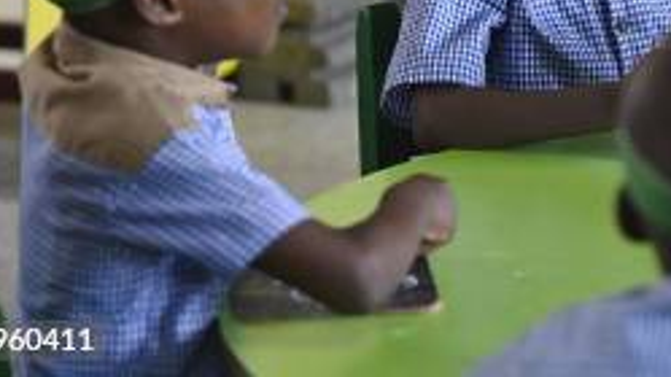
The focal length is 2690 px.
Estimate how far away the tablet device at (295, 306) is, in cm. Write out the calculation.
Edge pixels: (228, 303), (437, 284)
Real span ≈ 16.1 cm
Apparent span = √((437 − 228)² + (303 − 284)²) = 210 px
Distance = focal length × real span ÷ apparent span = 2690 × 16.1 ÷ 210 = 206.2 cm
